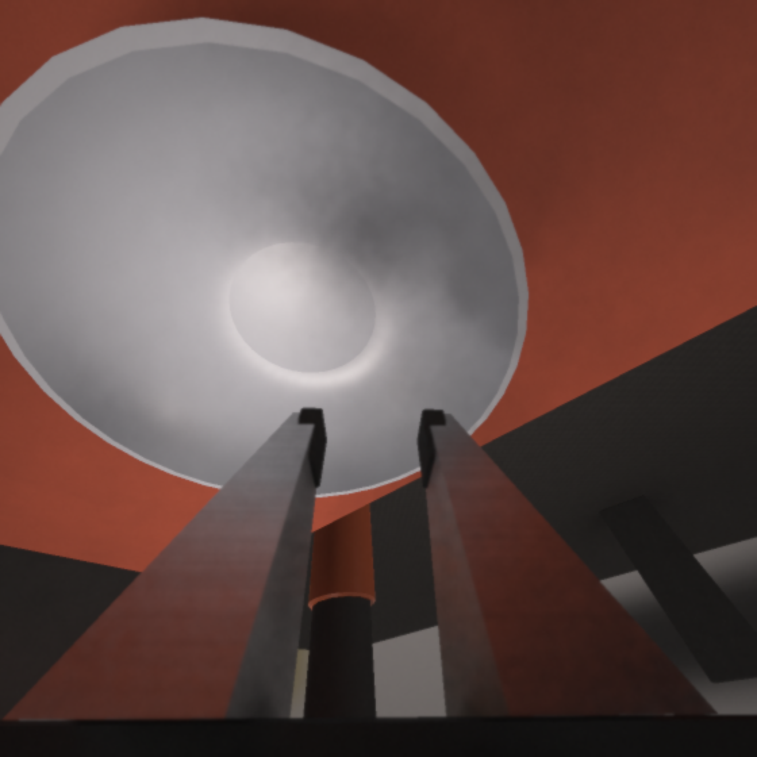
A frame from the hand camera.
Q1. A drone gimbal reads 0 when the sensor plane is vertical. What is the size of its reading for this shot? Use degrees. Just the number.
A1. 50

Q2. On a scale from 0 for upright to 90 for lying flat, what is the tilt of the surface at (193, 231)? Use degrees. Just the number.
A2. 58

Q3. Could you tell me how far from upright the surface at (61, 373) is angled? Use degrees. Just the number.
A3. 15

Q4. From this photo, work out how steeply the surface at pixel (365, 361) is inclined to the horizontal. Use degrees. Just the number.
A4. 7

